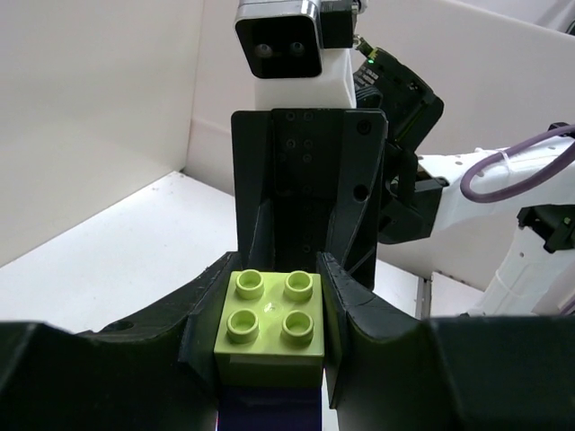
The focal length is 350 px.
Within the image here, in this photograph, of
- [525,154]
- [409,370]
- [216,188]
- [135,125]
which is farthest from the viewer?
[216,188]

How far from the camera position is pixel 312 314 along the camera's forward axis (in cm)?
10.7

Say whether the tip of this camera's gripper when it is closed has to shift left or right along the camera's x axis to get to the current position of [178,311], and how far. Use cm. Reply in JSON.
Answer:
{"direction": "left", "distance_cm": 2.1}

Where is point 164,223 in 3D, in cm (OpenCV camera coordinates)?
(-27.7, 0.6, 77.6)

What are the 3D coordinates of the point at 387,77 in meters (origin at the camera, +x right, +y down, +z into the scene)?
(0.068, -0.099, 0.243)

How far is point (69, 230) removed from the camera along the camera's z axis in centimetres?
68.2

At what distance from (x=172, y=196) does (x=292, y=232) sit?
0.72 m

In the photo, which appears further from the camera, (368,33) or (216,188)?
(216,188)

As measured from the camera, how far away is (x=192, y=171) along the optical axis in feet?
3.32

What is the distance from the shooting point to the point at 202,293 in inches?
3.79

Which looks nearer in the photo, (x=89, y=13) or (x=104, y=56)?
(x=89, y=13)

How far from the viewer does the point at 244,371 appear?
10.0 centimetres

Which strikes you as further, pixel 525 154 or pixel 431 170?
pixel 525 154

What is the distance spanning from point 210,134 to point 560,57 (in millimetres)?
752

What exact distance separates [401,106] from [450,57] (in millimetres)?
492

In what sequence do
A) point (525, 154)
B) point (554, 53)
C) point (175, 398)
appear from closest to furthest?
point (175, 398)
point (525, 154)
point (554, 53)

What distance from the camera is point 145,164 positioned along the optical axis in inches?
32.69

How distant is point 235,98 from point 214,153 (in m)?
0.17

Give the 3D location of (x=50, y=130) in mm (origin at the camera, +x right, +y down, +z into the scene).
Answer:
(-383, -144, 557)

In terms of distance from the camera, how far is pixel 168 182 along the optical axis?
90.8 centimetres

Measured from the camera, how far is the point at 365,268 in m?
0.20

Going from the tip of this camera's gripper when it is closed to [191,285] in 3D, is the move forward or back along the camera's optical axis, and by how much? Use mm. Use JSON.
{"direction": "back", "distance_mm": 46}

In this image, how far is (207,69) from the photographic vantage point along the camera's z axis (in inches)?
33.24

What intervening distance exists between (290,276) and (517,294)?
479mm

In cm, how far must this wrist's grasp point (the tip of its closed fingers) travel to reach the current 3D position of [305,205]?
6.4

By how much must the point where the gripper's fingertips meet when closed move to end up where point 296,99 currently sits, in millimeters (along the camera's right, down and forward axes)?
(9, -86, 52)

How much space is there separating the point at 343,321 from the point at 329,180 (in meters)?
0.13
